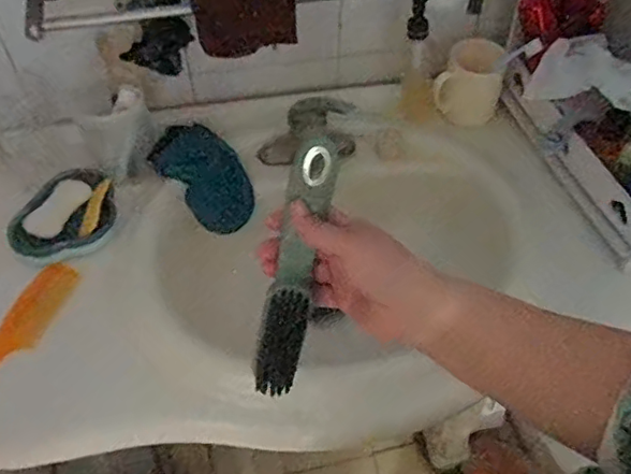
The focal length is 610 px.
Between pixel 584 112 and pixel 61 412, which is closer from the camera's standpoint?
pixel 61 412

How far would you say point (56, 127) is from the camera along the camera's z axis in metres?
0.75

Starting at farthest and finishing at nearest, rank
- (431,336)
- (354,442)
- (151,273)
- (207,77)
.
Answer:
(207,77)
(151,273)
(354,442)
(431,336)

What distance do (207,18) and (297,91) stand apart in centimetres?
23.7

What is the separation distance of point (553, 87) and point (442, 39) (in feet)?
0.52

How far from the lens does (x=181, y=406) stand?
63.2 centimetres

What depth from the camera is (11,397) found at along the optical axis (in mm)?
634

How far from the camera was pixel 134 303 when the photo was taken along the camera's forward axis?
26.98 inches

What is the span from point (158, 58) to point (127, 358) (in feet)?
1.11

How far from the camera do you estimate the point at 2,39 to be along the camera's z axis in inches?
28.13

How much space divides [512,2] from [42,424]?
2.404ft

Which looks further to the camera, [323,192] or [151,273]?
[151,273]

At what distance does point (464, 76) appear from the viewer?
0.82 m

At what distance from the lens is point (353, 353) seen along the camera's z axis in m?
0.63

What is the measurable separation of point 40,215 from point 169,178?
148 mm

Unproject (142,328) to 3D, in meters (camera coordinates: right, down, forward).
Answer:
(-0.186, 0.099, 0.676)

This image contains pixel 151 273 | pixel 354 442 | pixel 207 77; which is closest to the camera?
pixel 354 442

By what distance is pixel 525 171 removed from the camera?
2.594ft

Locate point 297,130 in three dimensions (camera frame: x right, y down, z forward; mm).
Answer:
(-21, -135, 783)

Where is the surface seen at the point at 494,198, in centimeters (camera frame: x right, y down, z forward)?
(24.5, -5.3, 82.4)

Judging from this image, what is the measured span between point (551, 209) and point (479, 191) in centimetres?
10.0

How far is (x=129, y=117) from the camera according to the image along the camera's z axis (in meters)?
0.75
